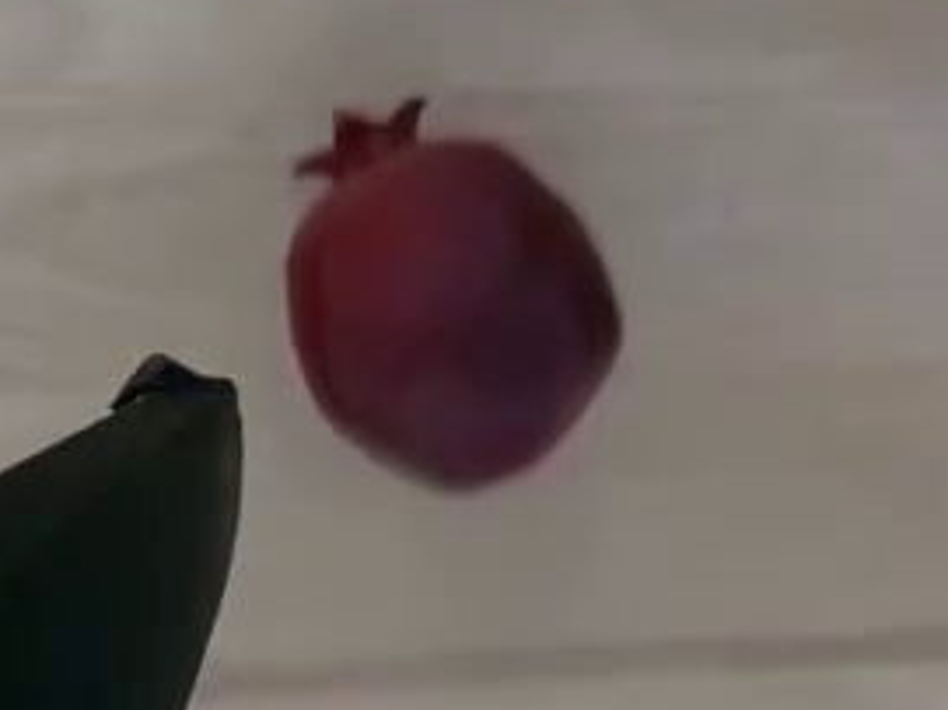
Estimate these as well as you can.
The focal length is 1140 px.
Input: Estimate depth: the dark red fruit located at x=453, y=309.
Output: 146 millimetres.
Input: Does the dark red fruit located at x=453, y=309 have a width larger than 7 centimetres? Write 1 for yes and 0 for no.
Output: 0
